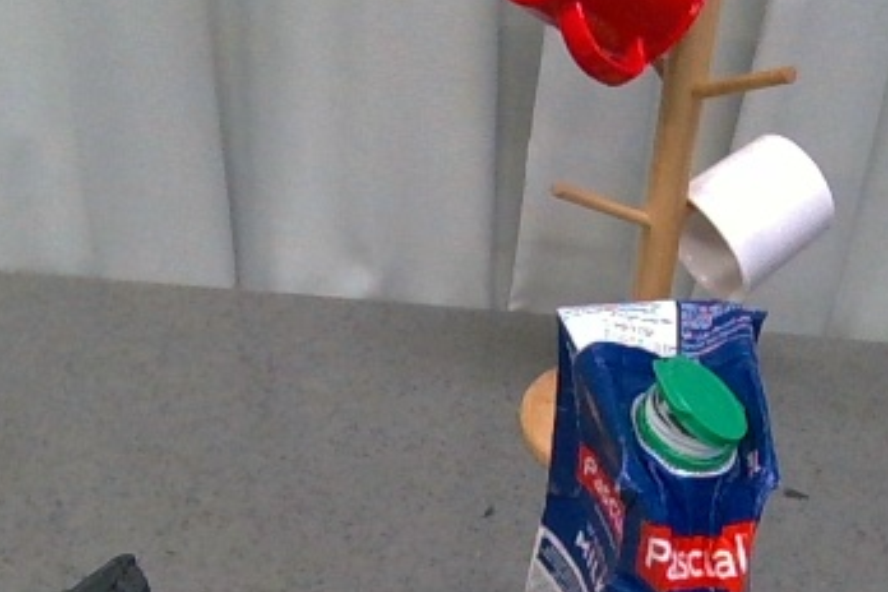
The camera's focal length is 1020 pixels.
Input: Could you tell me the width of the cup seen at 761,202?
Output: The true width of the cup seen at 761,202 is 3.3 inches.
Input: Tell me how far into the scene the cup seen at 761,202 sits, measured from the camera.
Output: Relative to the camera, the cup seen at 761,202 sits at a depth of 20.5 inches.
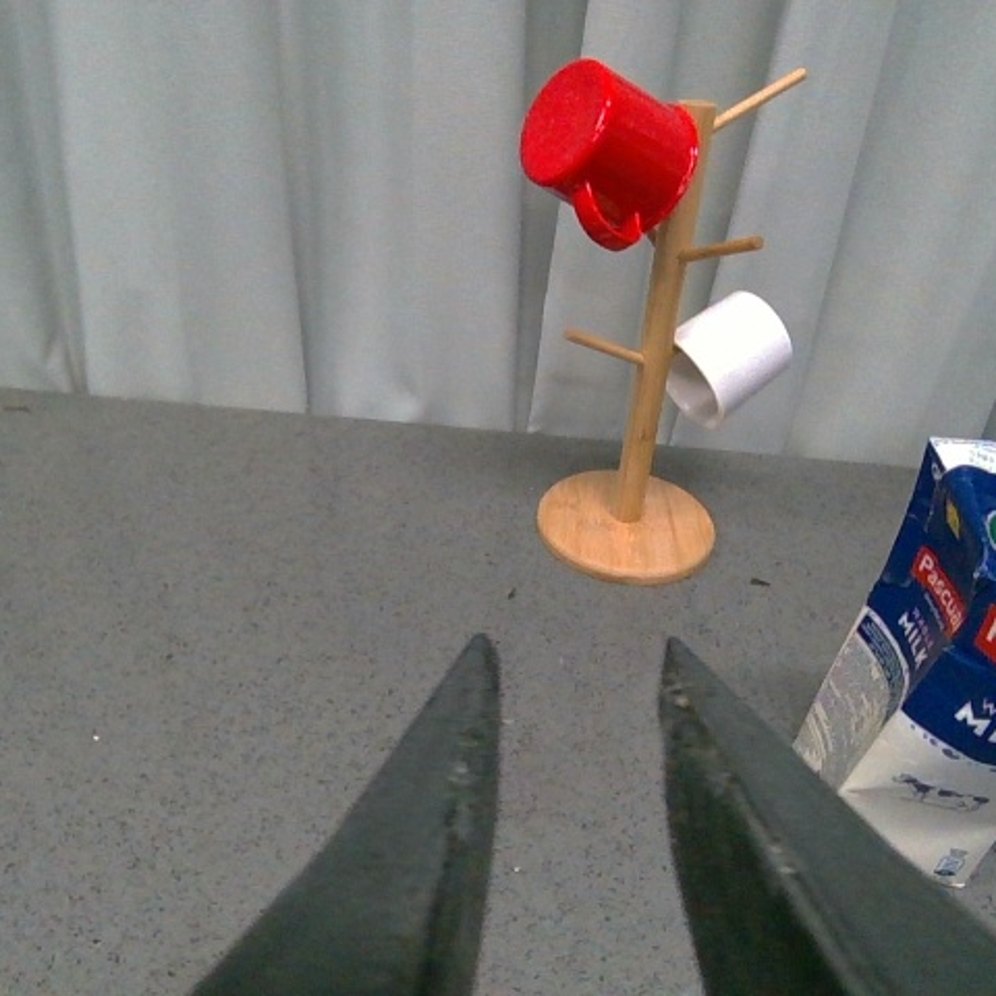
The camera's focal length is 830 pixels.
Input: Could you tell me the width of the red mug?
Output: The true width of the red mug is 3.6 inches.
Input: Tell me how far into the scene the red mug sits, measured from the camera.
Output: Relative to the camera, the red mug sits at a depth of 16.2 inches.
